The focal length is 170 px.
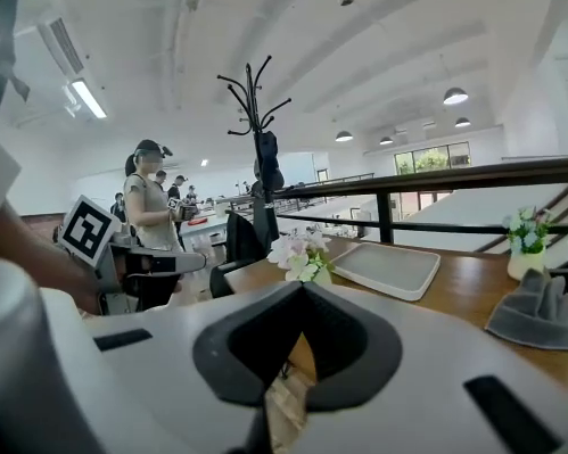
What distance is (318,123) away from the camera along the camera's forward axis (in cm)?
474.0

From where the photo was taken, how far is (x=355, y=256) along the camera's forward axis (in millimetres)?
608

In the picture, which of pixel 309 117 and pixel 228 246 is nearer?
pixel 228 246

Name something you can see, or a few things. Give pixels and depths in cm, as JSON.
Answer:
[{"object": "potted flower", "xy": [299, 254], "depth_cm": 40.5}, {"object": "tray", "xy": [384, 269], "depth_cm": 48.4}]

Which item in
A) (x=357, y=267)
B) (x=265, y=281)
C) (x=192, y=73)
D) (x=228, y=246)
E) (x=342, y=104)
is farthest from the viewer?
(x=342, y=104)

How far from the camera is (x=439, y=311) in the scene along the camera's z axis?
0.936 ft

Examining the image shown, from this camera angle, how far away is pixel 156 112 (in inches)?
120.28

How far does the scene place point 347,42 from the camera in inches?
75.99

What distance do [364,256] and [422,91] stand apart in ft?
17.109

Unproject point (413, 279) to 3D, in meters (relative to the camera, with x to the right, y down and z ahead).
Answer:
(0.345, 0.155, 0.390)

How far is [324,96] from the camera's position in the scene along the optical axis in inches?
145.91

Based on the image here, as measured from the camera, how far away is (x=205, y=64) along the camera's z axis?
2.155 m

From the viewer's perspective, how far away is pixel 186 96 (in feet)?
9.505

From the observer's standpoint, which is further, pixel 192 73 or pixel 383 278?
pixel 192 73

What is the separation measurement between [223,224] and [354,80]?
14.201 ft

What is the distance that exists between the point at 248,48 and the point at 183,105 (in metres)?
2.167

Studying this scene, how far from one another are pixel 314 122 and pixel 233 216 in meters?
4.880

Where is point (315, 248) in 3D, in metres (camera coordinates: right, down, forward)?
(0.082, 0.058, 0.444)
